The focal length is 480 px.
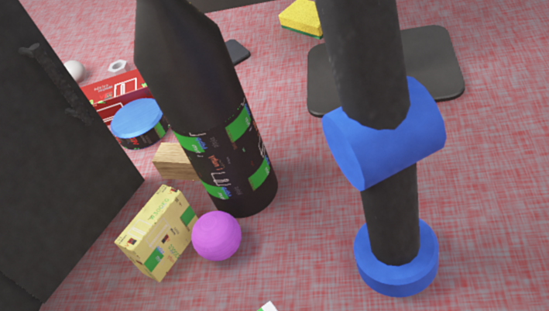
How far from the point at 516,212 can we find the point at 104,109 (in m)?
0.606

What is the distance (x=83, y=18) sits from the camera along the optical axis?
3.549 ft

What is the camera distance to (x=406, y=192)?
0.391m

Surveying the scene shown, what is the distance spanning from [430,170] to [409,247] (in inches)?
6.25

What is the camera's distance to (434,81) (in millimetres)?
664

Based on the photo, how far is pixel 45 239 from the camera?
0.567 m

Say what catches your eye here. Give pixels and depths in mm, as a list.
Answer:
- bottle [200, 95]: 458 mm
- nut [118, 67]: 895 mm
- ball [216, 236]: 530 mm
- box [159, 233]: 545 mm

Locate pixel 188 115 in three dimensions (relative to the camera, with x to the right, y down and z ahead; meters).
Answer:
(-0.084, -0.039, 0.474)

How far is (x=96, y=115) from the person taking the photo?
589mm

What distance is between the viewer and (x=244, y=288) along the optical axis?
1.761ft

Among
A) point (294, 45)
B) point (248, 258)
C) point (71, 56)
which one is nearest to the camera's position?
point (248, 258)

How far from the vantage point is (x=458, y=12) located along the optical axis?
0.771 meters

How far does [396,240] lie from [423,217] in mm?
117

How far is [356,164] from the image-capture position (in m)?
0.342

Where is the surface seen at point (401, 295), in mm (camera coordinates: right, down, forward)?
(127, 140, 479)

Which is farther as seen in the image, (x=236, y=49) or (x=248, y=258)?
(x=236, y=49)

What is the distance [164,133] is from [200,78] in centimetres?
30.8

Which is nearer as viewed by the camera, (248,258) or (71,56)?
(248,258)
